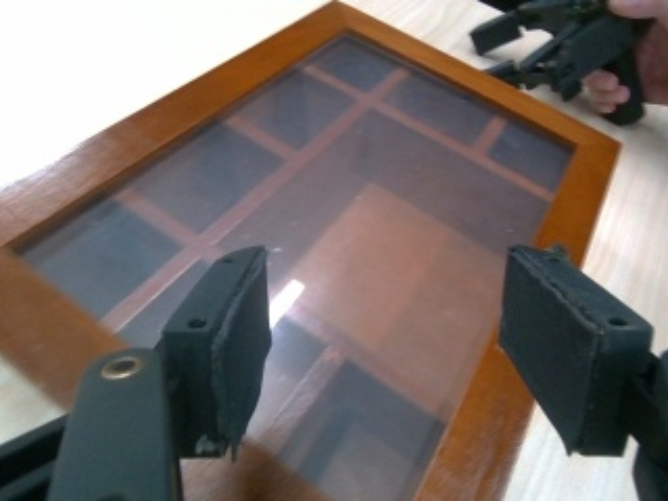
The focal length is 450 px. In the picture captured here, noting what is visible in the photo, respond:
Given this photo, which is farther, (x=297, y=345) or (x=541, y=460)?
(x=541, y=460)

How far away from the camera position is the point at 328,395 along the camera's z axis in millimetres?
143

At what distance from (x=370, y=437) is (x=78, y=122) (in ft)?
0.826

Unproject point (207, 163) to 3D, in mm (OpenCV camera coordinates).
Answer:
(-55, -38, 198)

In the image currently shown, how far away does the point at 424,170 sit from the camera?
0.741 ft

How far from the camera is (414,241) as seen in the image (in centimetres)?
19.8

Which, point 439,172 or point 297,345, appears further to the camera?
point 439,172

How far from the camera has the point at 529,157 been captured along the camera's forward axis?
24.3 centimetres

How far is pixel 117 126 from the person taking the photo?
19.4cm

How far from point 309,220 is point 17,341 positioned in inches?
4.33

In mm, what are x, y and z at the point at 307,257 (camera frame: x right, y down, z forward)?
(-10, 3, 183)

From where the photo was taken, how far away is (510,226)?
0.692 ft

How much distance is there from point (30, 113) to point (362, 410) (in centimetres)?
26.3

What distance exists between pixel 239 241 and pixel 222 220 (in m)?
0.012

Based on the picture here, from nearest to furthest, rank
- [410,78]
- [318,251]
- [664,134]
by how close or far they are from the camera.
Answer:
[318,251] < [410,78] < [664,134]

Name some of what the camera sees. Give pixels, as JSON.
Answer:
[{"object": "glass", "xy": [318, 209]}]

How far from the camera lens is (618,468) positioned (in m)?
0.203

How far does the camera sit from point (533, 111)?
0.860 ft
